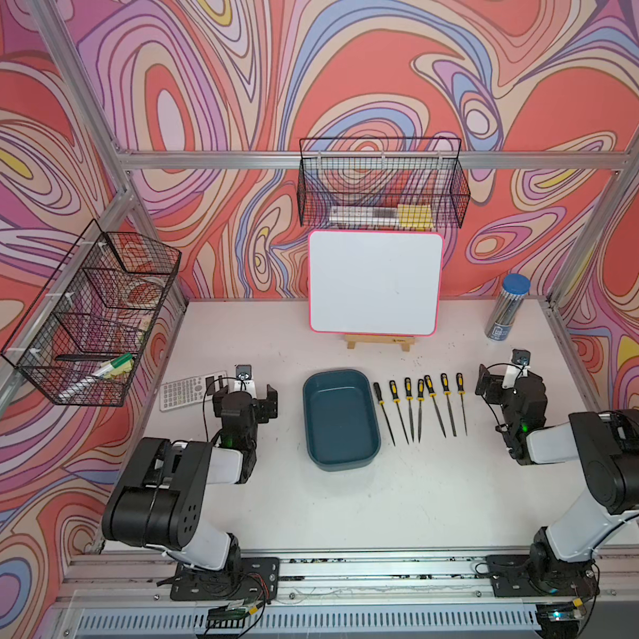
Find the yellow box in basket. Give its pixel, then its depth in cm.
(411, 218), 83.8 cm
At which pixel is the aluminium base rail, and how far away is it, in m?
(319, 593), 0.738 m
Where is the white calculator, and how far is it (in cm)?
(180, 392), 99.9 cm
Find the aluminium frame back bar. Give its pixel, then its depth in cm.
(609, 161), 91.2 cm
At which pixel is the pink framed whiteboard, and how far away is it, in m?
(361, 281), 1.026 m
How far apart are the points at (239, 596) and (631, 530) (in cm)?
79.4
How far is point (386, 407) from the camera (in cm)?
98.7
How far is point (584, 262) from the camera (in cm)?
112.0
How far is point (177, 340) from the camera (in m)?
1.135
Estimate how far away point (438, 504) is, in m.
0.845
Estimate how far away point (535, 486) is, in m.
0.868
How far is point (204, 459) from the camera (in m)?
0.501
